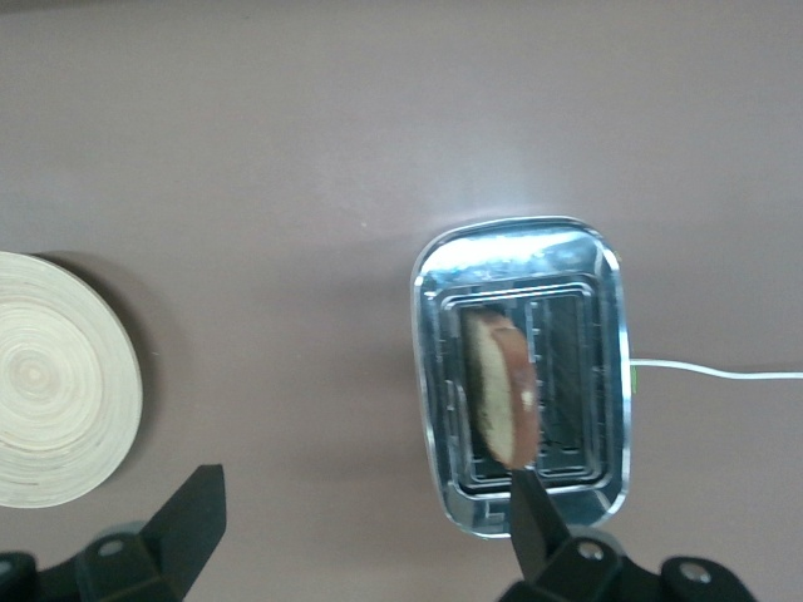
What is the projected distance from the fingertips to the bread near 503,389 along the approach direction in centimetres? 16.2 centimetres.
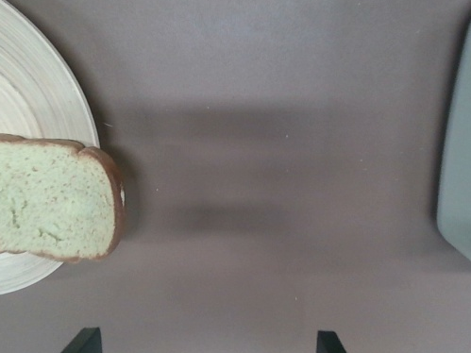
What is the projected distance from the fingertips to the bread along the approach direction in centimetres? 17.8 centimetres.
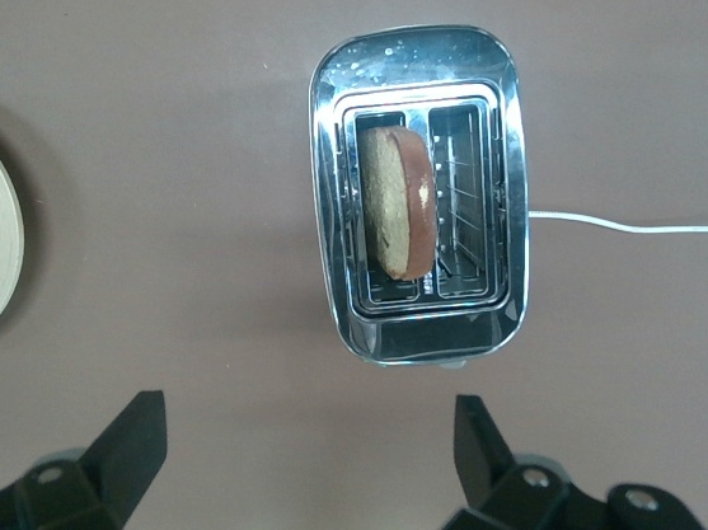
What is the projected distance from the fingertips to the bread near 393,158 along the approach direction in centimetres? 16.8 centimetres.
